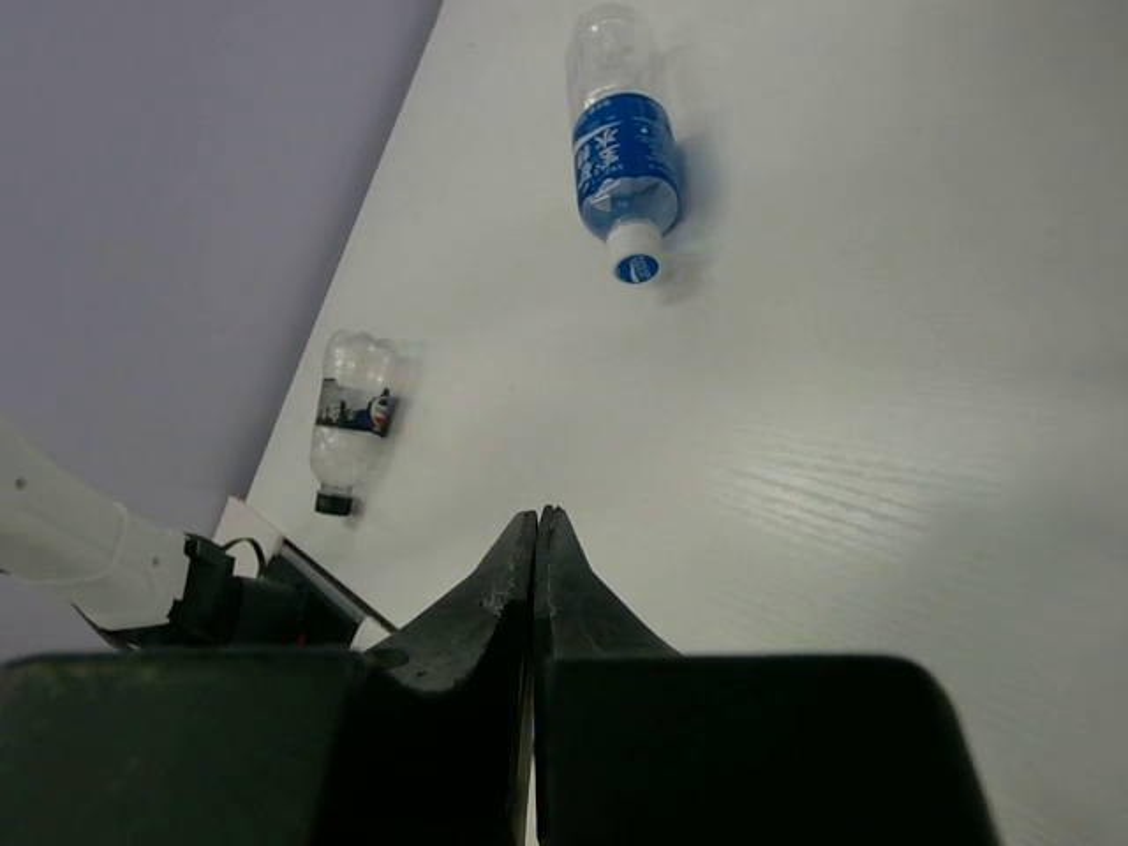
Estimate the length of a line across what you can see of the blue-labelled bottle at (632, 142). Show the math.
Physical size ≈ 5.9 cm
Edges: (574, 147), (672, 139)
Apparent size = √((672 - 574)² + (147 - 139)²) = 98 px
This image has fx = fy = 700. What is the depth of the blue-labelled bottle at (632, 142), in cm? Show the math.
Distance from the camera = focal length · physical size / apparent size = 700 · 5.9 / 98 = 42.1 cm
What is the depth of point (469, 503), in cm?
48.7
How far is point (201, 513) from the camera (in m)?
0.81
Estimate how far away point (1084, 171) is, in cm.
26.6
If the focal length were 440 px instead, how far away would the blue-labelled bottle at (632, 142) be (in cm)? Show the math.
Distance from the camera = focal length · physical size / apparent size = 440 · 5.9 / 98 = 26.5 cm
